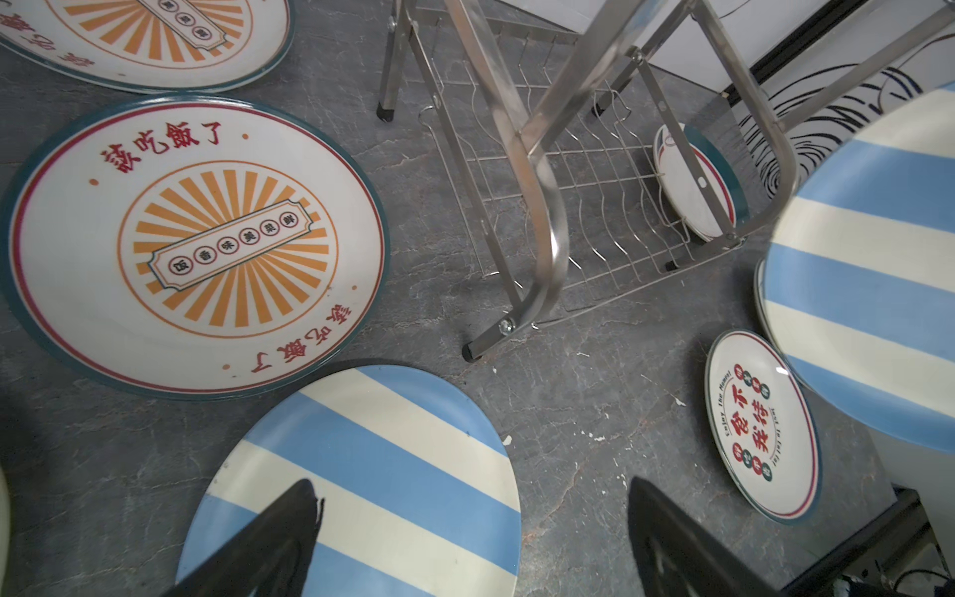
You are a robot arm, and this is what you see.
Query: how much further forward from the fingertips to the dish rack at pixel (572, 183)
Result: 14.2 in.
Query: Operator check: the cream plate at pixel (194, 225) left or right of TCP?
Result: Left.
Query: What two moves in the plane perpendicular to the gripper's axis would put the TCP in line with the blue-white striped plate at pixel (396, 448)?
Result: Left: 2.1 in; down: 4.1 in.
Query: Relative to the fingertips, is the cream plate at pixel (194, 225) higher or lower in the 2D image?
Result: Higher.
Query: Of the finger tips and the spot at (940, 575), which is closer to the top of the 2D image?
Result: The finger tips.
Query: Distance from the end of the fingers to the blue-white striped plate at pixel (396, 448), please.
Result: 6.2 in.
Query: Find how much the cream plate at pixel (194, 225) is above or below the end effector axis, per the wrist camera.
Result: Up: 1.2 in.
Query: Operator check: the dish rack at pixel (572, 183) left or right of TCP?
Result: Right.
